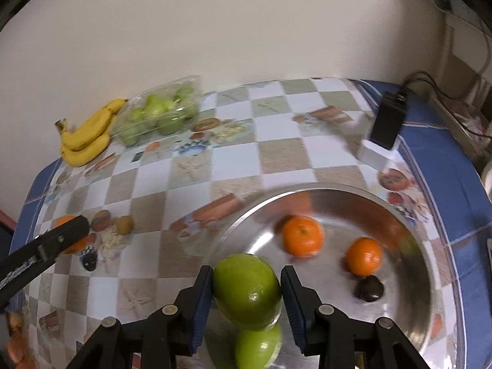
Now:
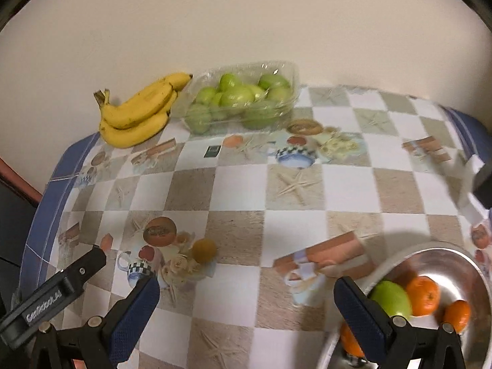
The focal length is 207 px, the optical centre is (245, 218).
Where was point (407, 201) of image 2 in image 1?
[291, 161]
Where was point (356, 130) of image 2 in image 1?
[249, 116]
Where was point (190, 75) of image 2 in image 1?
[125, 100]
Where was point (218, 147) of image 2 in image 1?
[142, 153]
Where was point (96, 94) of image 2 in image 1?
[56, 123]
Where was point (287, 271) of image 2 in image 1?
[179, 230]
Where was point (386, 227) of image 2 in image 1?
[266, 185]
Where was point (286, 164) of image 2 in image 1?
[185, 155]
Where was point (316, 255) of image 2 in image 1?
[201, 215]
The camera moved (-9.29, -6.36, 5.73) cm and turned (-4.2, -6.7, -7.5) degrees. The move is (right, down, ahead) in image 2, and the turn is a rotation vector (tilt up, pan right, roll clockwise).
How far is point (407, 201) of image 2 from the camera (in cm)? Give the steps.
Match in image 1: (291, 161)
Lens distortion: too large to triangulate
Depth ~ 19.0 cm
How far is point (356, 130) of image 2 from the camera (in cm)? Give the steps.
Match in image 1: (249, 116)
Lens distortion: too large to triangulate
Depth ~ 24.5 cm
